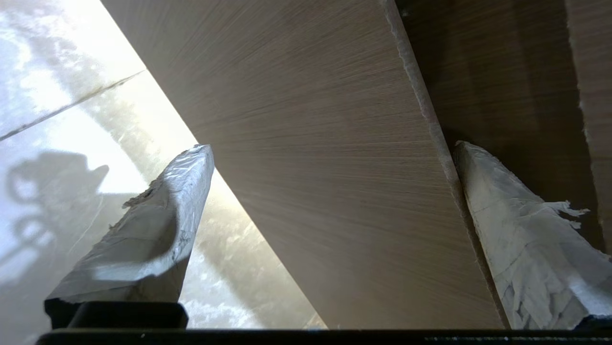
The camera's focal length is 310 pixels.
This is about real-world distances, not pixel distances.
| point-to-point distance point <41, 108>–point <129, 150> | 108 mm |
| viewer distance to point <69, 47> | 385 mm |
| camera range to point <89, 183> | 414 mm |
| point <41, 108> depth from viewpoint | 379 mm |
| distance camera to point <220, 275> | 522 mm |
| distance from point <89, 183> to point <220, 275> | 243 mm |
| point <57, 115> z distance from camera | 388 mm |
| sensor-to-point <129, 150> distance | 433 mm |
